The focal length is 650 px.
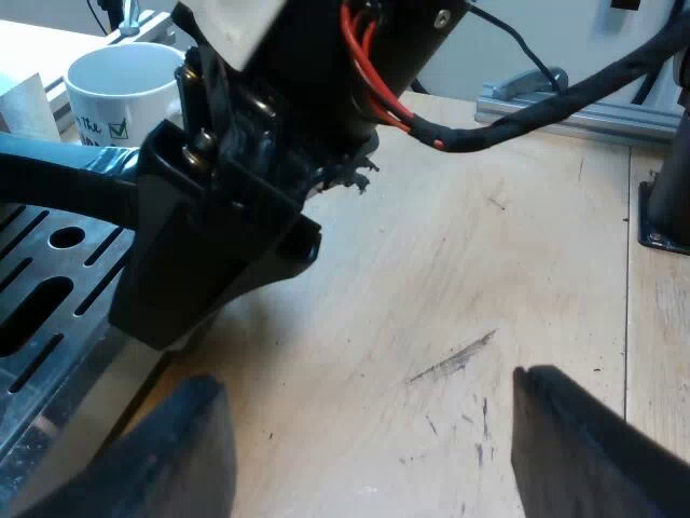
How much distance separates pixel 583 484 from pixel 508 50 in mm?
1356

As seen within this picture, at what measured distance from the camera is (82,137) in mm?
443

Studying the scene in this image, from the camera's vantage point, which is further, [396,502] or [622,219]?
[622,219]

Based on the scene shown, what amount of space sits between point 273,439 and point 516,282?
0.19 m

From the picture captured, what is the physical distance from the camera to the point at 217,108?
17.1 cm

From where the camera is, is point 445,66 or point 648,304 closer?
point 648,304

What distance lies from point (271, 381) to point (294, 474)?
0.06 m

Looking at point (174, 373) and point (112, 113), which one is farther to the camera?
point (112, 113)

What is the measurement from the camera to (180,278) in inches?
8.88

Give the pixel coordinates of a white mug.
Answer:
(119, 86)

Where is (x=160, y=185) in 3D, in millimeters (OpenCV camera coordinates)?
(-57, -27, 194)

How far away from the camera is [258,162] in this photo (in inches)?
6.18

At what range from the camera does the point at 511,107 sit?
56.4cm

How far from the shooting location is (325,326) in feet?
1.30

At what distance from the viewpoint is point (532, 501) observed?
109mm

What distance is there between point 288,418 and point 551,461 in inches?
10.29

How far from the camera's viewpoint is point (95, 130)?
0.43 m

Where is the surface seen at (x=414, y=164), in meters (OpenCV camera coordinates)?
(0.049, -0.090, 0.531)
